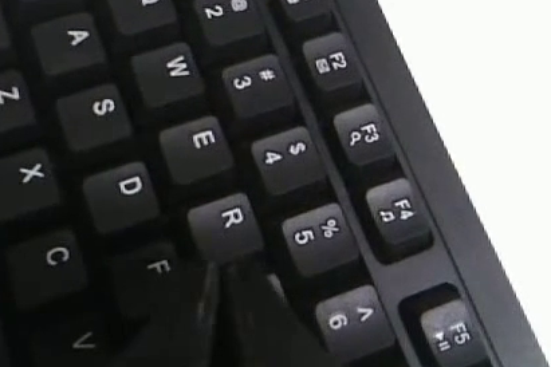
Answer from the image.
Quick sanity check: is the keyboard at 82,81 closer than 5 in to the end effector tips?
yes
